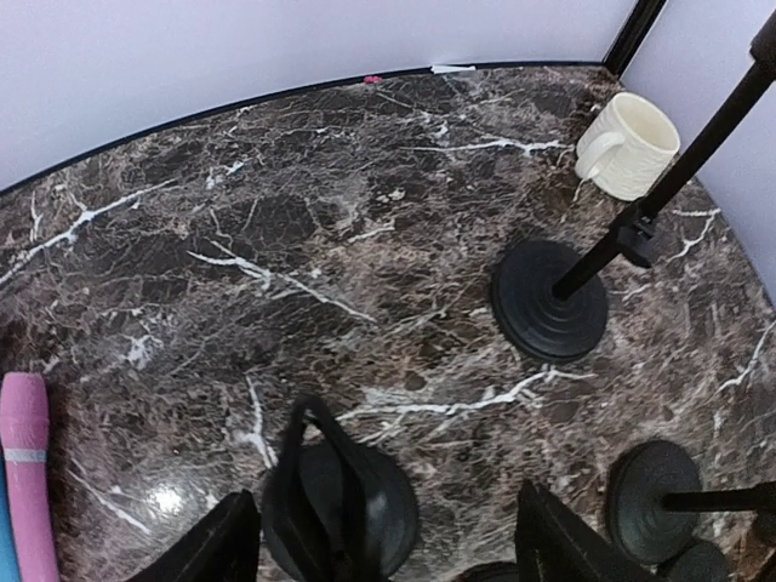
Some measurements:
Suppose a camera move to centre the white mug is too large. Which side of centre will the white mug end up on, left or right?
Left.

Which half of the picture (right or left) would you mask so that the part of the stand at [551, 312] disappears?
Right.

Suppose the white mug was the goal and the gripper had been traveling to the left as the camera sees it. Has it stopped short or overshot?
Overshot.

